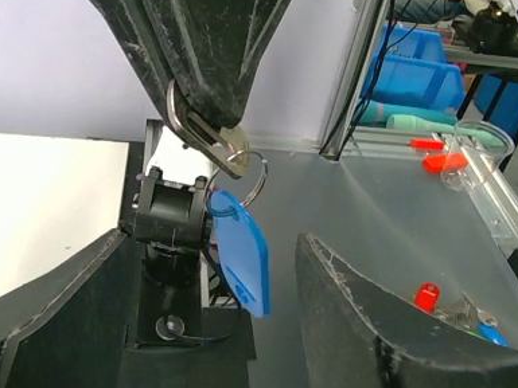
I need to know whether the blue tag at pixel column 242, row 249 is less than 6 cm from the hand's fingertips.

yes

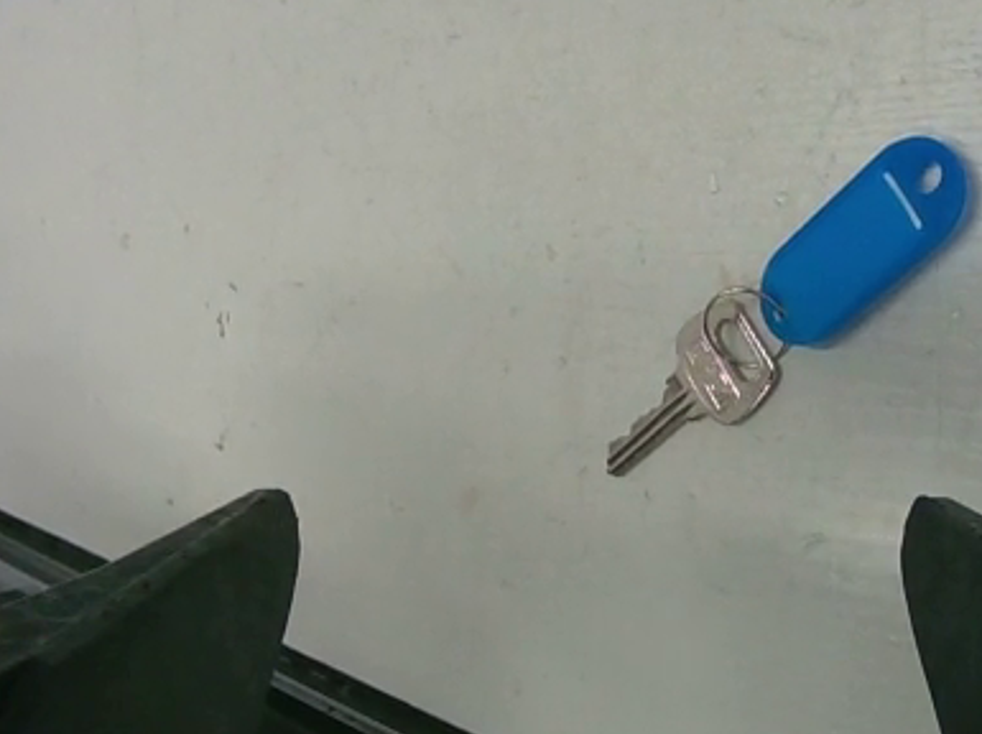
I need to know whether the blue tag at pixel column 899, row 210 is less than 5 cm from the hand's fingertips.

no

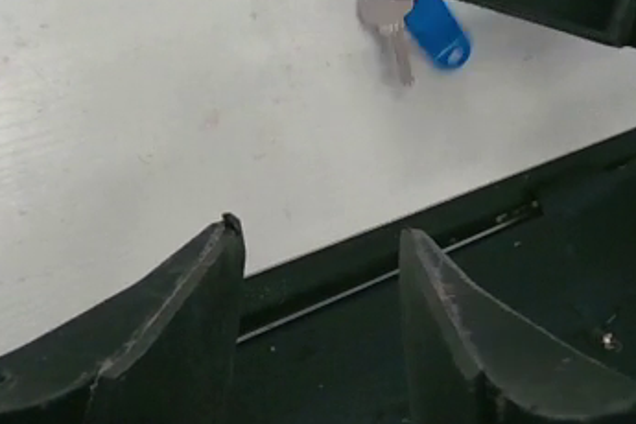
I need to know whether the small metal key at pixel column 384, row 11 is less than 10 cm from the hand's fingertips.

no

